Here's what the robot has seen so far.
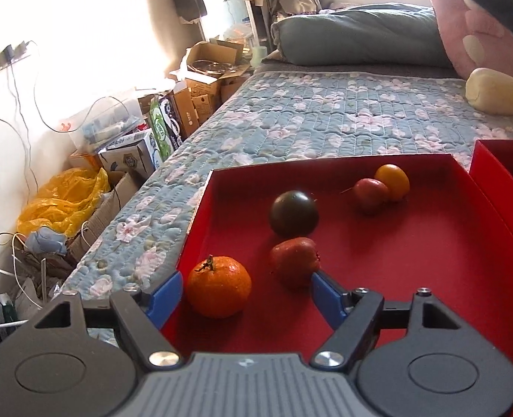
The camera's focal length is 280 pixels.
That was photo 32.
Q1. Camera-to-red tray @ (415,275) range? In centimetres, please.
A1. 17.1 centimeters

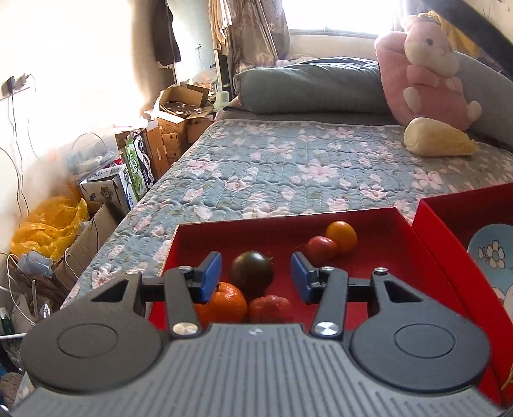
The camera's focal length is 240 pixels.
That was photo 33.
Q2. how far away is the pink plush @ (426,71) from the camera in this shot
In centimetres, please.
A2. 44.9 centimeters

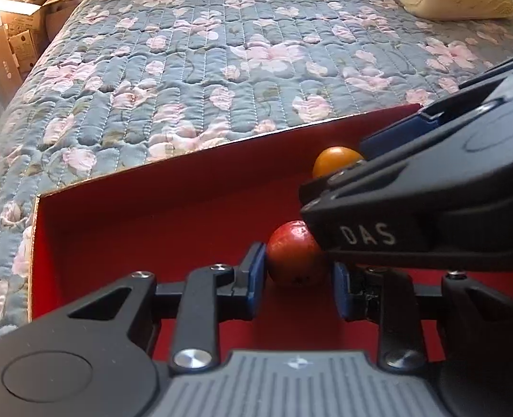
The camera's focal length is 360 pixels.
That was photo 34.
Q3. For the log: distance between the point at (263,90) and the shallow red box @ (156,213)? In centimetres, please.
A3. 14.0 centimeters

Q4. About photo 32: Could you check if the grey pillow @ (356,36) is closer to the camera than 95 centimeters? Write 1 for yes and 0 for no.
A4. 1

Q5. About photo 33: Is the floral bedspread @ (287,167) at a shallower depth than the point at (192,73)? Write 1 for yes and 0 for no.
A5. 1

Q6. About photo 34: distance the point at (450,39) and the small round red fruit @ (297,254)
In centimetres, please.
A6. 36.7 centimeters

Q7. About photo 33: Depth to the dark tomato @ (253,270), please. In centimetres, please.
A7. 18.6 centimeters

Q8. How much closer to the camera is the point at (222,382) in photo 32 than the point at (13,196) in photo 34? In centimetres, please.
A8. 15.8 centimeters

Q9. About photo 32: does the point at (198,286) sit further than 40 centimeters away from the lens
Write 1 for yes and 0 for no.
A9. 0

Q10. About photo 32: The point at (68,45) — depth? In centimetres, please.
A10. 91.8 centimeters

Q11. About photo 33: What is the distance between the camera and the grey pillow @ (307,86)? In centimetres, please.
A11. 62.9 centimeters

